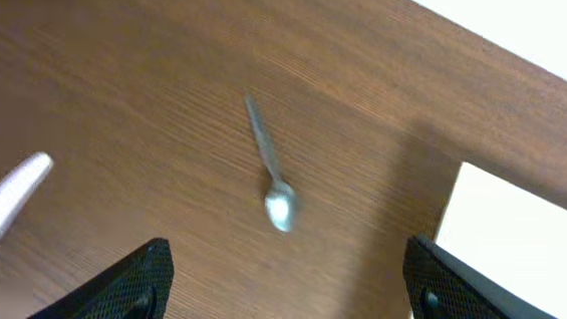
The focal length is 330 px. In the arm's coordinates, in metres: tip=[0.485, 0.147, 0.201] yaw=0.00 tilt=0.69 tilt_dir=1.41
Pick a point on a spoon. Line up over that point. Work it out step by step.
Spoon: pixel (280, 206)
Spot straight below the gripper: (259, 225)
Gap right in the image ≈ 0.017 m
Gap up in the image ≈ 0.017 m
Image right, in the arm's axes = (cos(yaw), sin(yaw)) = (cos(0.00), sin(0.00)) = (1.000, 0.000)
Image up, in the arm's axes = (-sin(yaw), cos(yaw)) = (0.000, 1.000)
Move = gap right × image right + gap up × image up = 0.017 × (1.000, 0.000) + 0.017 × (0.000, 1.000) = (0.017, 0.017) m
New position = tip + move = (0.485, 0.147) + (0.017, 0.017) = (0.502, 0.164) m
Distance to move = √(0.017² + 0.017²) = 0.024 m
Lined up before the move (within 0.02 m)? 0.024 ≥ 0.02, so no
